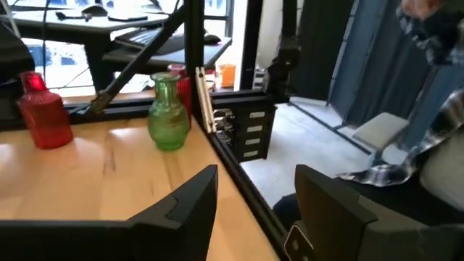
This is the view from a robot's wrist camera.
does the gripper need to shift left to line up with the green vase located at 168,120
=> Yes
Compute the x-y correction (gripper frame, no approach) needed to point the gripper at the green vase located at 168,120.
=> Left by 12.4 cm; down by 6.2 cm
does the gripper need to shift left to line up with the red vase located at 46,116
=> Yes
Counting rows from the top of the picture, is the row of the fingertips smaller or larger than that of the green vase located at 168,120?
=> Larger
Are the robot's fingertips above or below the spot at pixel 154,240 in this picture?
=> Above
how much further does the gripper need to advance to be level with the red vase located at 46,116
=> 27.5 cm
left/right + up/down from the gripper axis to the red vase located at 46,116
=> Left by 32.4 cm; down by 5.1 cm
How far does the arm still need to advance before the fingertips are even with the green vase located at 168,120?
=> 28.8 cm
